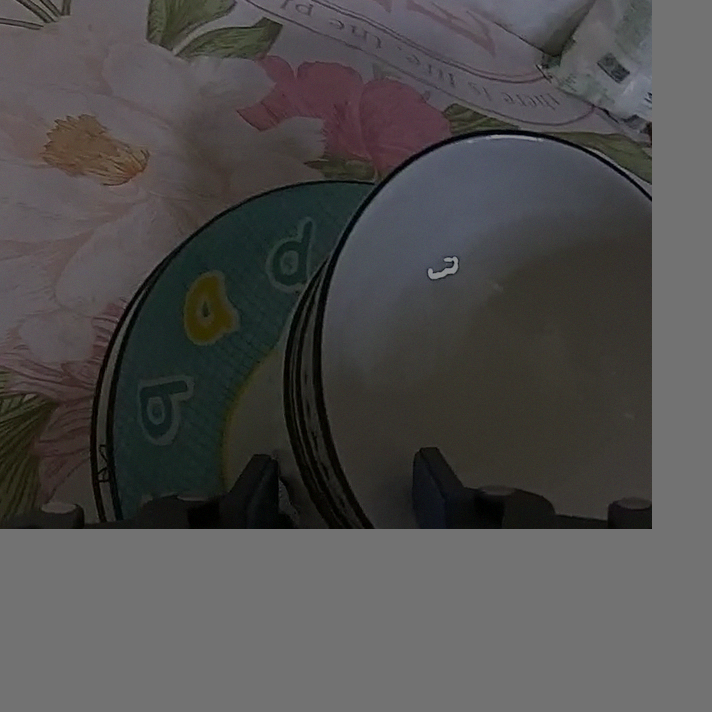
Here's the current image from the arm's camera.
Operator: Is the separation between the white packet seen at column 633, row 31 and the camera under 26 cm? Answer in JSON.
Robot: {"value": false}
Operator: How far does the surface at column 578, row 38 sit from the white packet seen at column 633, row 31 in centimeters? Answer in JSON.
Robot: {"value_cm": 4.6}
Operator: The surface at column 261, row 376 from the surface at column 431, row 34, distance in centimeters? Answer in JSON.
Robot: {"value_cm": 28.6}
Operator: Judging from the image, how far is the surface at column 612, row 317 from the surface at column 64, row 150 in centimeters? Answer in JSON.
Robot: {"value_cm": 21.9}
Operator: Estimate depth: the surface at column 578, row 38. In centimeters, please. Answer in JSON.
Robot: {"value_cm": 42.2}
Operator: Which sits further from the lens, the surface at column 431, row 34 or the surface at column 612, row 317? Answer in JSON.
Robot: {"value": "surface at column 431, row 34"}
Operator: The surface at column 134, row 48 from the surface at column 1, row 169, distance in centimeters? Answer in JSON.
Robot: {"value_cm": 9.6}
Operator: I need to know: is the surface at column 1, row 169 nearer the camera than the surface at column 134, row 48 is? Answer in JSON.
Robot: {"value": true}
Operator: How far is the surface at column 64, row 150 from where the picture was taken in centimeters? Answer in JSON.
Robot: {"value_cm": 24.6}
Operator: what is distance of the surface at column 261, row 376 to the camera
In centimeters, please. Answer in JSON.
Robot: {"value_cm": 21.2}
